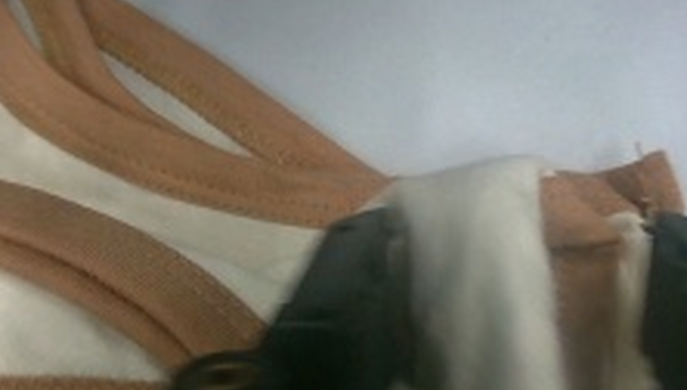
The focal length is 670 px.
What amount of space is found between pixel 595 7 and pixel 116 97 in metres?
0.103

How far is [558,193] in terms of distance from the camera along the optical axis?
0.365ft

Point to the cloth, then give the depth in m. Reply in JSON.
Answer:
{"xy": [484, 292], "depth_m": 0.100}

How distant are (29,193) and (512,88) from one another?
97 millimetres

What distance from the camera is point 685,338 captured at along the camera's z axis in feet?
0.263

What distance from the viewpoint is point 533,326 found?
96 millimetres

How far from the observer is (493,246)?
0.332ft

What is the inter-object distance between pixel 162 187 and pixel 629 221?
86 mm

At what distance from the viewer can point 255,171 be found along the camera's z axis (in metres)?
0.131

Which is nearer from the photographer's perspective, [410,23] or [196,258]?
[196,258]

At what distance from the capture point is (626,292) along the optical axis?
99 mm

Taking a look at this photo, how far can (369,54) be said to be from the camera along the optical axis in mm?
155

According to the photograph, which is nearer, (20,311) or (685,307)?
(685,307)

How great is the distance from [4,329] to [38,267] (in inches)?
0.45

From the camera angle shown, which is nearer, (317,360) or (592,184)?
(317,360)

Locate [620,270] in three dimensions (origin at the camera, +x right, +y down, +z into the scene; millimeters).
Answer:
(44, 12, 101)

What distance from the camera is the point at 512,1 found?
0.496ft

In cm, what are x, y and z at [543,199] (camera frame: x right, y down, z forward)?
(3.3, 0.1, 10.8)
